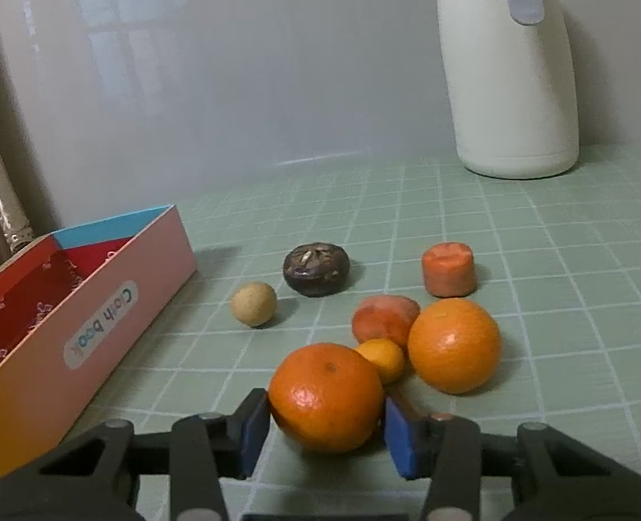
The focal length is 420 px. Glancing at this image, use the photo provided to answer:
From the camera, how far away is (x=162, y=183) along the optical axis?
61.8cm

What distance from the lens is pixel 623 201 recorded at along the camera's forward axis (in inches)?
11.08

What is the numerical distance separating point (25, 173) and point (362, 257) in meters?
0.739

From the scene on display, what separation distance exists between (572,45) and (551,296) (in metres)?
0.365

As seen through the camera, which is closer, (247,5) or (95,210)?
(247,5)

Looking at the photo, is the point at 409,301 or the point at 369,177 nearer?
the point at 409,301

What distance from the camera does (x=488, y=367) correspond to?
0.501ft

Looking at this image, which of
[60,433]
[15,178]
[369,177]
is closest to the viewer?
[60,433]

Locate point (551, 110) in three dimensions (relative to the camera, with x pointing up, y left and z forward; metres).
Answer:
(0.138, -0.202, 0.321)

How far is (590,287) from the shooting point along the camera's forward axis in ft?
0.664

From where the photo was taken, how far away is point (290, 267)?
0.857 ft

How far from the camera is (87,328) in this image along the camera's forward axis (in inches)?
8.68

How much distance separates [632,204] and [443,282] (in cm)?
20.2

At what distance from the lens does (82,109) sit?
0.591m

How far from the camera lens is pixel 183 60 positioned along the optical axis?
51.7cm

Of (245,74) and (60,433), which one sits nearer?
(60,433)

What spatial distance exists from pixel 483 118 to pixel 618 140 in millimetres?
228

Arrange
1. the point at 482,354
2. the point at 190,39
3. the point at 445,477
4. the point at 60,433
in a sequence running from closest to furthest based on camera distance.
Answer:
the point at 445,477
the point at 482,354
the point at 60,433
the point at 190,39

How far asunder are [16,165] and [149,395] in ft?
2.393

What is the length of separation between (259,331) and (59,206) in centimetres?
66.7

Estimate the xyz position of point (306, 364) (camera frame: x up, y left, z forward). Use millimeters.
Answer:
(-32, 4, 130)

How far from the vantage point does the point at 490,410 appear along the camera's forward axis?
15.3cm

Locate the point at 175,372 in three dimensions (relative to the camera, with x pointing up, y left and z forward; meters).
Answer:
(-0.063, 0.083, 0.226)
